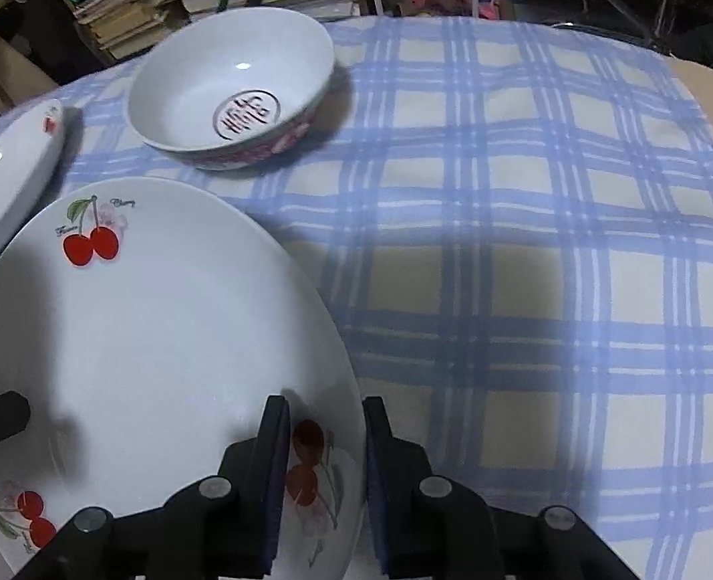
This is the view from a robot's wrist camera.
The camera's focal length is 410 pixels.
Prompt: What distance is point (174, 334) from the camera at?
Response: 5.6 inches

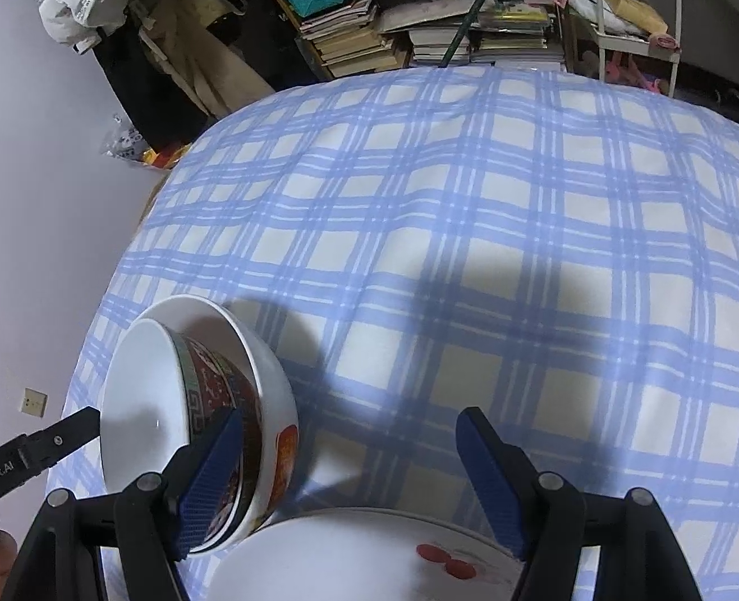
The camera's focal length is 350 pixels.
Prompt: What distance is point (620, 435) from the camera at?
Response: 4.6 inches

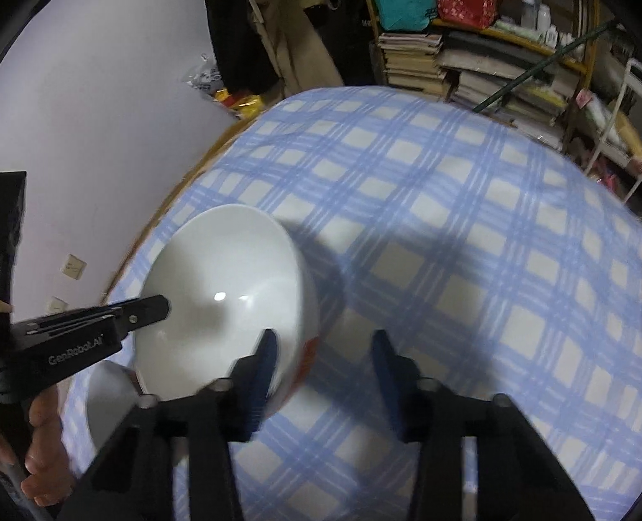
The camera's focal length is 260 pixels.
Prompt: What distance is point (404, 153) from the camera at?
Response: 8.5 inches

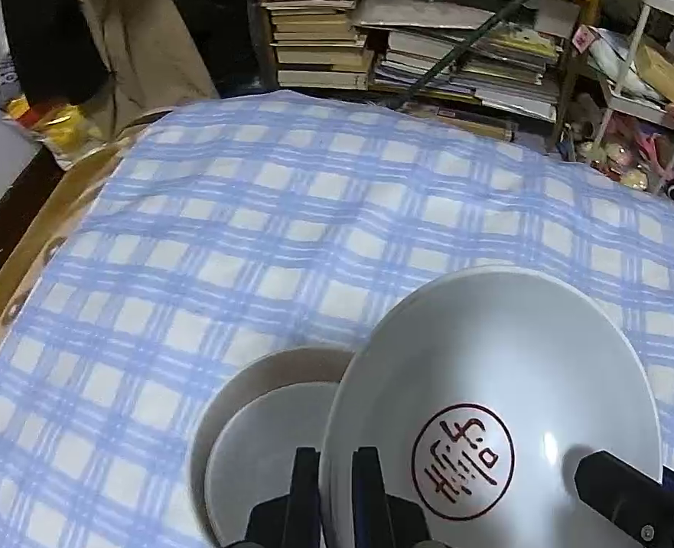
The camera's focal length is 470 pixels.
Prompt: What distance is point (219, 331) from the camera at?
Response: 12.8 inches

